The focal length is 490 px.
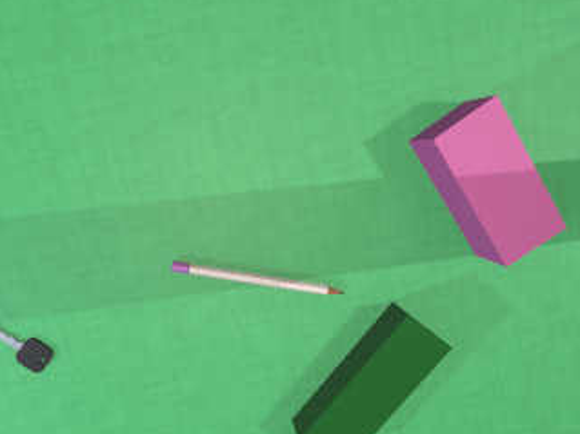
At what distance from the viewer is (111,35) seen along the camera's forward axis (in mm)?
313

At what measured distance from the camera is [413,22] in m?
0.34

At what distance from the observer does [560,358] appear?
1.291ft

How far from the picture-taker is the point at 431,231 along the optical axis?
363 mm

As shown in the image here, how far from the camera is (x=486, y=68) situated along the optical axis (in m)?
0.35

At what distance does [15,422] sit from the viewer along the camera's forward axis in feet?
1.08

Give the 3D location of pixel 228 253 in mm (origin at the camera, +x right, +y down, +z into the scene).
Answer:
(-44, 27, 341)

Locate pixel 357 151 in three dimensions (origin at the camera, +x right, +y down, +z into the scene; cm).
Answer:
(4.3, -4.1, 34.8)

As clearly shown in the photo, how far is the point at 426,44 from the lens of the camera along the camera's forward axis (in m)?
0.35

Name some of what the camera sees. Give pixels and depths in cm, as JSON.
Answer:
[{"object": "key", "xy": [26, 351], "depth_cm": 32.1}, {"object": "pencil", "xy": [253, 278], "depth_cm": 33.9}, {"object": "block", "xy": [368, 385], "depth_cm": 33.7}]

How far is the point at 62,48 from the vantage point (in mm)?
308
